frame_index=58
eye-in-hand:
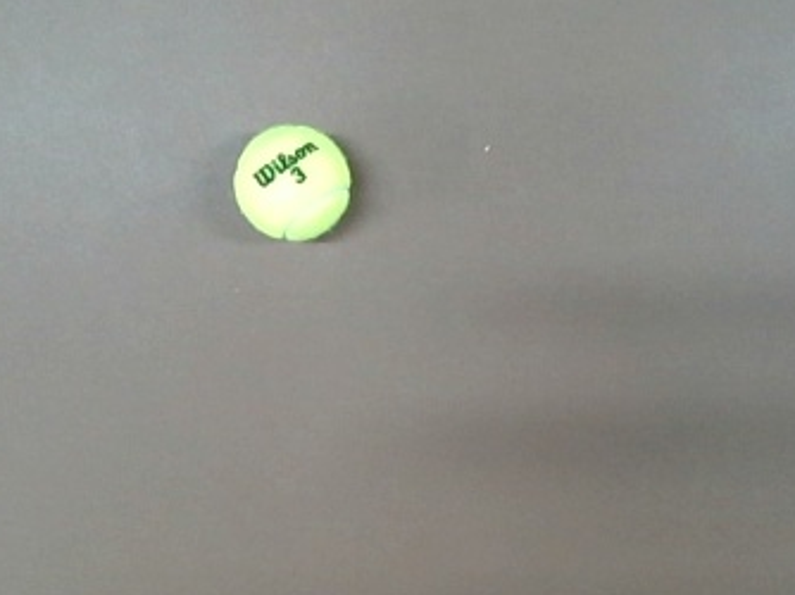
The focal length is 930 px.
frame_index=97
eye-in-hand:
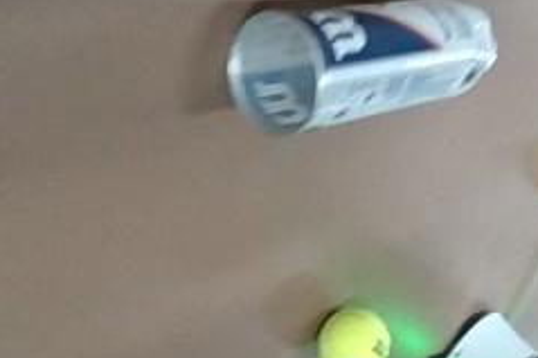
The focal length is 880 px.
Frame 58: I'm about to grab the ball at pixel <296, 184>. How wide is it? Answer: roughly 7.0 cm
